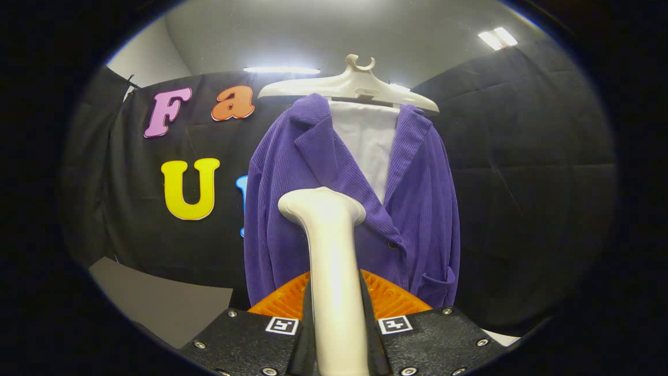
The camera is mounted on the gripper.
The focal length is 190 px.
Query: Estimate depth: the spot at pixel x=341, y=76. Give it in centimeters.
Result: About 32.0 centimeters.
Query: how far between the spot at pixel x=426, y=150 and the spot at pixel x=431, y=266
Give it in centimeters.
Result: About 23.9 centimeters.
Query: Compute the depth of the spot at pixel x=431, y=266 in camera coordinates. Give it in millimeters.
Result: About 286 millimeters.
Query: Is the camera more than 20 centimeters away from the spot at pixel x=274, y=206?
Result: Yes.
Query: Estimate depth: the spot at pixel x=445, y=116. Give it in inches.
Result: About 28.9 inches.
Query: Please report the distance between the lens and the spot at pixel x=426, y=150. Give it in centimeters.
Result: About 29.9 centimeters.
